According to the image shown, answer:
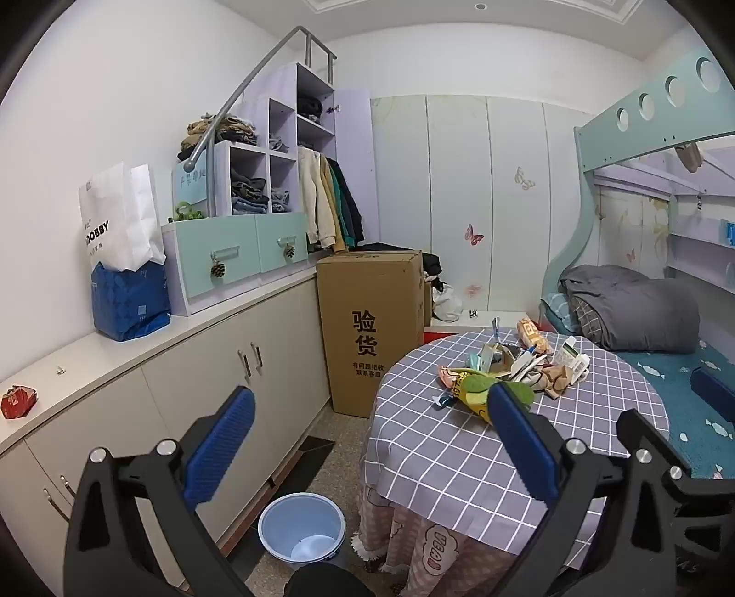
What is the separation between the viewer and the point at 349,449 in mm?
1200

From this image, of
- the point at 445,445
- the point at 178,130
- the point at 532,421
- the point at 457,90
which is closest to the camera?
the point at 532,421

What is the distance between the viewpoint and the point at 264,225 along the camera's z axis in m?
1.04

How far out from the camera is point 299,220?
4.160 ft

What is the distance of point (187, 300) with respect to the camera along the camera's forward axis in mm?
740

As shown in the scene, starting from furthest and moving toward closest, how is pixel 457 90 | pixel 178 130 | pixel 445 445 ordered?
pixel 457 90 > pixel 178 130 > pixel 445 445

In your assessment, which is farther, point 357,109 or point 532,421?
point 357,109

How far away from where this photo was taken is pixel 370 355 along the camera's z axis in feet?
4.28

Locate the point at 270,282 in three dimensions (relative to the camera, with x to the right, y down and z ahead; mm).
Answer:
(-414, -104, 1137)

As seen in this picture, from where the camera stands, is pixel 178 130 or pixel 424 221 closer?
pixel 178 130

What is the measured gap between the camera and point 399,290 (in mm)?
1174

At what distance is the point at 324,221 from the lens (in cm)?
136.2

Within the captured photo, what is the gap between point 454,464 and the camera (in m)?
0.30

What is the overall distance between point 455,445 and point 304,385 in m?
1.00

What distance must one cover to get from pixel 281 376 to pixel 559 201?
1.87 meters

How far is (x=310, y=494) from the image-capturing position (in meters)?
0.69

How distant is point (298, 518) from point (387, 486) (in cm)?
65.7

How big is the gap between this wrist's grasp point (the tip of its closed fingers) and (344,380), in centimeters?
131.2

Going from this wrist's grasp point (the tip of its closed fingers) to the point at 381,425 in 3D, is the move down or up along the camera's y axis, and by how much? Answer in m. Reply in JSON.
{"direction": "down", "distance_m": 0.140}

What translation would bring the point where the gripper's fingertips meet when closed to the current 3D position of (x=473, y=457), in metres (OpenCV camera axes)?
(0.134, 0.158, 0.179)

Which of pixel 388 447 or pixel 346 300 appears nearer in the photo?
pixel 388 447

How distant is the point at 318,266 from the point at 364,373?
1.798 feet

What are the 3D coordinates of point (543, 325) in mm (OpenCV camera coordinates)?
(1122, 121, 1579)

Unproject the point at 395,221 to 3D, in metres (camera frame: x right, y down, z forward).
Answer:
(0.171, -0.560, 1.780)

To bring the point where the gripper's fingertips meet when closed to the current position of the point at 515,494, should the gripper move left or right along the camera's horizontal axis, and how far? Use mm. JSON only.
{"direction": "right", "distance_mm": 166}

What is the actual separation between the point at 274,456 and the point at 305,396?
334mm

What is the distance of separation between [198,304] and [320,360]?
0.72 meters
